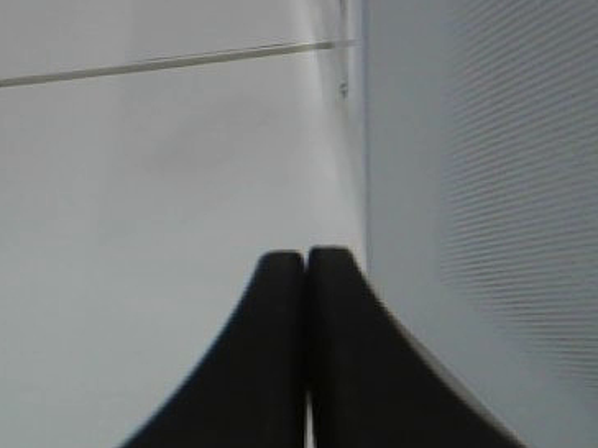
| nearer of the surface at (539,443) and the surface at (84,220) | surface at (539,443) |
| real distance the surface at (84,220) to the surface at (286,109) (cm) | 13.9 |
| Distance (the surface at (122,166), the surface at (539,443)) (cm) | 27.1 |
